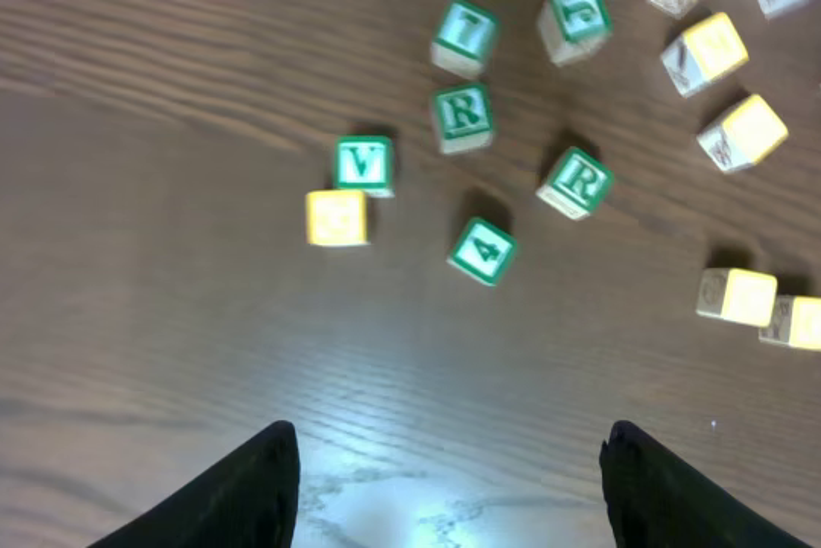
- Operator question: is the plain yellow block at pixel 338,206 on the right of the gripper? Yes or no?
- No.
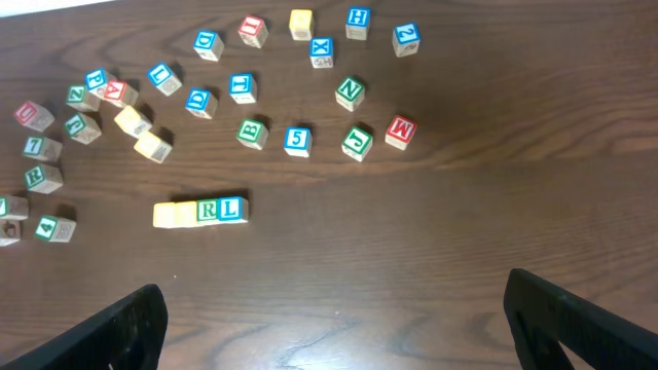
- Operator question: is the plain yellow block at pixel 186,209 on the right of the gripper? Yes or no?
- No.
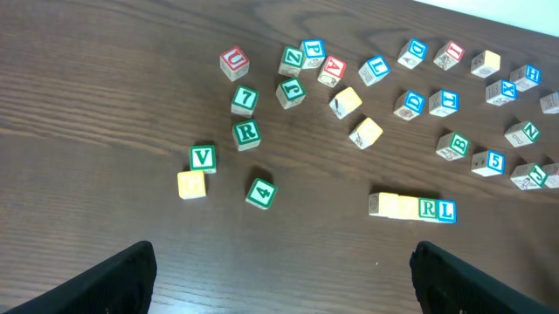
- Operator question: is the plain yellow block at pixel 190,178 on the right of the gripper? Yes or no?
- No.
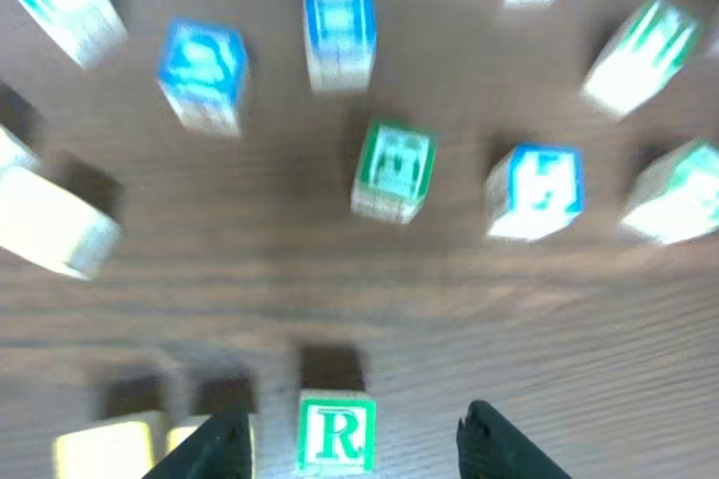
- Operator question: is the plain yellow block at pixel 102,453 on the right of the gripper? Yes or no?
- No.
